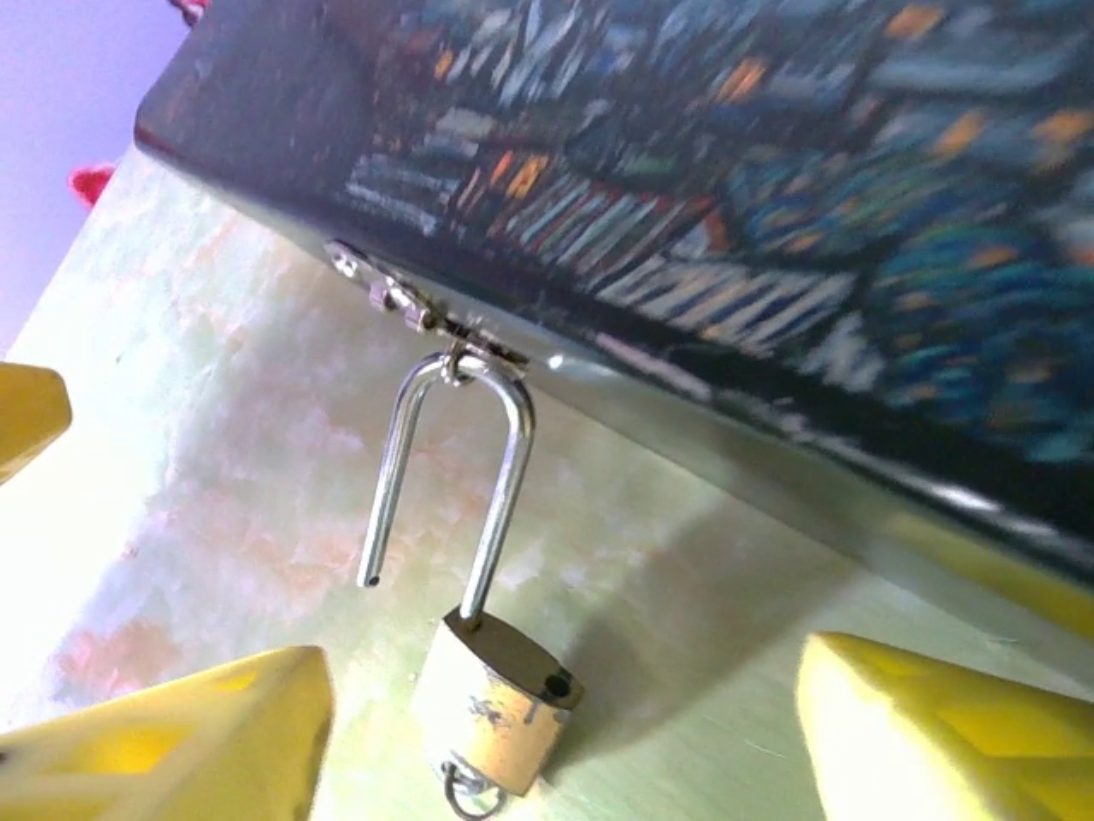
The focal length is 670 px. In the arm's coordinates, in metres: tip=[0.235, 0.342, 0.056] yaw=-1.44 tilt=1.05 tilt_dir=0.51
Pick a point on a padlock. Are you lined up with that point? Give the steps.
Padlock: pixel (498, 693)
Spot straight below the gripper: (690, 696)
Error right in the image ≈ -0.028 m
Error up in the image ≈ 0.001 m
Image right, in the arm's axes = (cos(yaw), sin(yaw)) = (cos(-1.44), sin(-1.44)) = (0.130, -0.991)
Image up, in the arm's axes = (-sin(yaw), cos(yaw)) = (0.991, 0.130)
Move = error right × image right + error up × image up = -0.028 × (0.130, -0.991) + 0.001 × (0.991, 0.130) = (-0.003, 0.028) m
Goal = tip + move = (0.235, 0.342) + (-0.003, 0.028) = (0.232, 0.370) m
Distance to move = √((-0.003)² + 0.028²) = 0.028 m
Lined up (within 0.02 m)? 0.028 ≥ 0.02, so no
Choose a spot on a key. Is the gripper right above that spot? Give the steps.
Key: pixel (465, 792)
Spot straight below the gripper: (690, 696)
Error right in the image ≈ -0.054 m
Error up in the image ≈ -0.016 m
Image right, in the arm's axes = (cos(yaw), sin(yaw)) = (cos(-1.44), sin(-1.44)) = (0.130, -0.991)
Image up, in the arm's axes = (-sin(yaw), cos(yaw)) = (0.991, 0.130)
Move = error right × image right + error up × image up = -0.054 × (0.130, -0.991) + (-0.016) × (0.991, 0.130) = (-0.023, 0.051) m
Goal = tip + move = (0.235, 0.342) + (-0.023, 0.051) = (0.212, 0.393) m
Distance to move = √((-0.023)² + 0.051²) = 0.056 m
Lined up (within 0.02 m)? 0.056 ≥ 0.02, so no
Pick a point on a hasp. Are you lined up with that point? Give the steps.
Hasp: pixel (419, 315)
Spot straight below the gripper: (690, 696)
Error right in the image ≈ -0.002 m
Error up in the image ≈ 0.043 m
Image right, in the arm's axes = (cos(yaw), sin(yaw)) = (cos(-1.44), sin(-1.44)) = (0.130, -0.991)
Image up, in the arm's axes = (-sin(yaw), cos(yaw)) = (0.991, 0.130)
Move = error right × image right + error up × image up = -0.002 × (0.130, -0.991) + 0.043 × (0.991, 0.130) = (0.042, 0.008) m
Goal = tip + move = (0.235, 0.342) + (0.042, 0.008) = (0.277, 0.350) m
Distance to move = √(0.042² + 0.008²) = 0.043 m
Lined up (within 0.02 m)? 0.043 ≥ 0.02, so no
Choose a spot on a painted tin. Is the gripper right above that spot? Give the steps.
Painted tin: pixel (821, 206)
Spot straight below the gripper: (690, 696)
Error right in the image ≈ 0.050 m
Error up in the image ≈ 0.023 m
Image right, in the arm's axes = (cos(yaw), sin(yaw)) = (cos(-1.44), sin(-1.44)) = (0.130, -0.991)
Image up, in the arm's axes = (-sin(yaw), cos(yaw)) = (0.991, 0.130)
Move = error right × image right + error up × image up = 0.050 × (0.130, -0.991) + 0.023 × (0.991, 0.130) = (0.029, -0.047) m
Goal = tip + move = (0.235, 0.342) + (0.029, -0.047) = (0.264, 0.295) m
Distance to move = √(0.029² + (-0.047)²) = 0.055 m
Lined up (within 0.02 m)? 0.055 ≥ 0.02, so no
